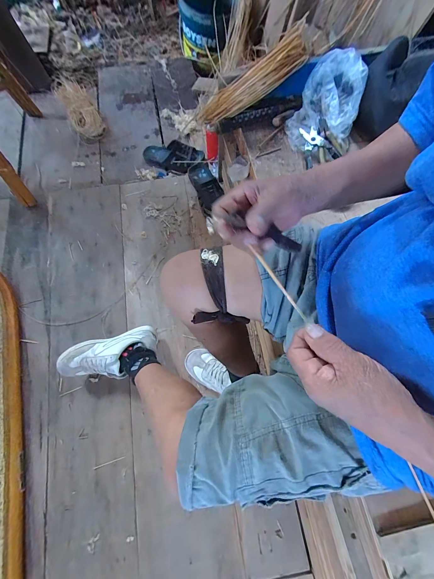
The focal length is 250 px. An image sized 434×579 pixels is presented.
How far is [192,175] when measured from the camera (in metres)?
0.922

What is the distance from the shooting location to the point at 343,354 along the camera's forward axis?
218 millimetres

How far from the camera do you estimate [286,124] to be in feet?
2.024

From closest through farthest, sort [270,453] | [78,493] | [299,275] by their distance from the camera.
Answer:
[270,453] < [299,275] < [78,493]

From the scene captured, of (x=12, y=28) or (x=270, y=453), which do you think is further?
(x=12, y=28)

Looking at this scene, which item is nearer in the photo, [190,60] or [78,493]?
[78,493]

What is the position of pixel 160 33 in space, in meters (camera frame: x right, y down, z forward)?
(-0.351, -1.586, 1.520)

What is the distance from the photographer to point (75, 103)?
3.133ft

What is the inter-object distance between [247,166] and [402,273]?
498 millimetres

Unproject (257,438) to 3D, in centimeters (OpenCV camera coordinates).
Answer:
(5.4, 19.7, 32.5)

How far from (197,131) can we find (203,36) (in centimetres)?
48.6

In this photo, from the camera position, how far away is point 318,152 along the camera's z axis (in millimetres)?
587

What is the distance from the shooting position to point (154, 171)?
96.3 centimetres

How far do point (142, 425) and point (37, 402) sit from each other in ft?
0.980

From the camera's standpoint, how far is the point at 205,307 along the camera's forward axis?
1.331 ft

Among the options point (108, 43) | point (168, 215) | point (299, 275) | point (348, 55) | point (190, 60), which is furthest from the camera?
point (108, 43)

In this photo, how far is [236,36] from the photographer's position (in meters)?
1.099

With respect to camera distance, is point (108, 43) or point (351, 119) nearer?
point (351, 119)

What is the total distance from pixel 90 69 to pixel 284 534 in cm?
223.7

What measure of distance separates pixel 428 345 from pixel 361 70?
645mm

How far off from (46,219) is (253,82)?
2.525ft

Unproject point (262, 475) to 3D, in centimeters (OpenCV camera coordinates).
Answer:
(5.7, 23.4, 30.9)

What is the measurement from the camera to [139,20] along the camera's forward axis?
1.553m
